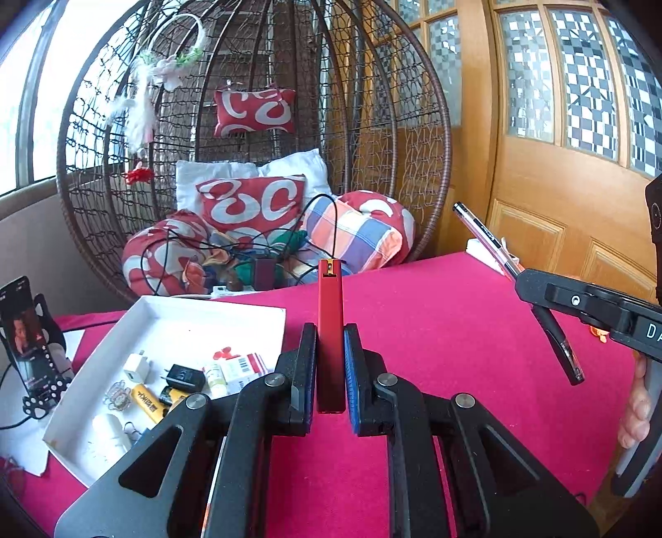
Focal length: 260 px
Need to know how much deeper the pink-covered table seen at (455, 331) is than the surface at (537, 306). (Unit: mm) The depth of the pink-covered table seen at (455, 331) exceeds that of the surface at (537, 306) by 256 millimetres.
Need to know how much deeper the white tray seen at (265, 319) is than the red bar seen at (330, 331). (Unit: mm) The depth of the white tray seen at (265, 319) exceeds that of the red bar seen at (330, 331) by 236 millimetres.
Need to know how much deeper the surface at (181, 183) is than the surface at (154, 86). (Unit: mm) The depth of the surface at (181, 183) exceeds that of the surface at (154, 86) by 352 millimetres.
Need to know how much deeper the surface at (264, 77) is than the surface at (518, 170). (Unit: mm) The depth of the surface at (264, 77) exceeds that of the surface at (518, 170) by 248 millimetres.
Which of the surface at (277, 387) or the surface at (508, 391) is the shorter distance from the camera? Of the surface at (277, 387) and the surface at (508, 391), the shallower in depth is the surface at (277, 387).
